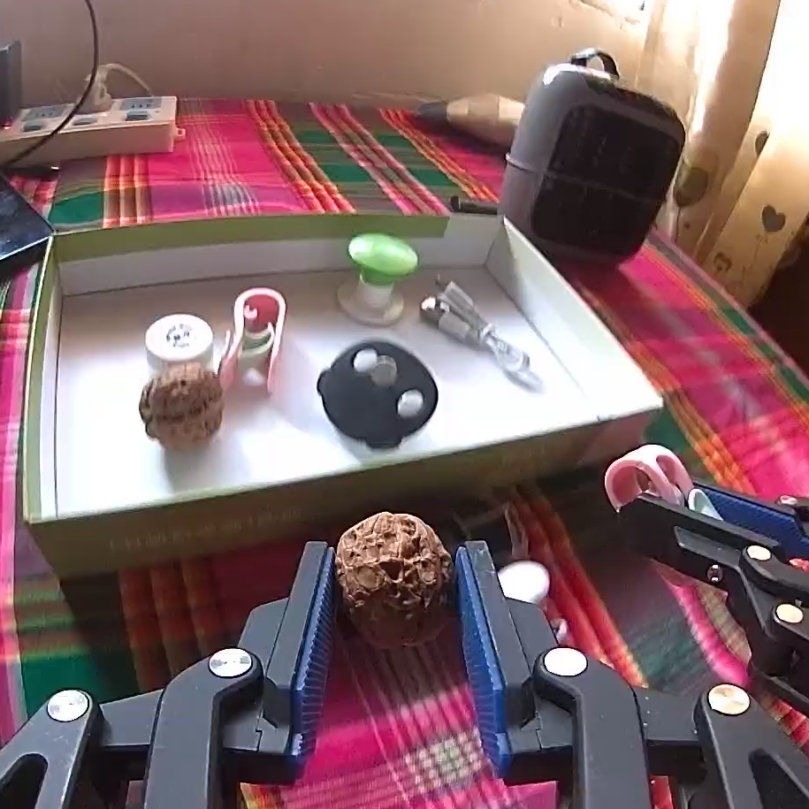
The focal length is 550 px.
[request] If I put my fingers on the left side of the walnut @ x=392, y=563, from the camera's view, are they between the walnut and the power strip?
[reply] yes
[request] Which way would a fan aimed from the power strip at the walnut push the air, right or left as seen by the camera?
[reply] right
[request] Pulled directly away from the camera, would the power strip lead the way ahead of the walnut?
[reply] yes
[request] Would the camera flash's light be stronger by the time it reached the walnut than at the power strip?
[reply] yes
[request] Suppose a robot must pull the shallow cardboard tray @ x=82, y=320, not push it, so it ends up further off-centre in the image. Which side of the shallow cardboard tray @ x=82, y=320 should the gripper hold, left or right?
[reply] left
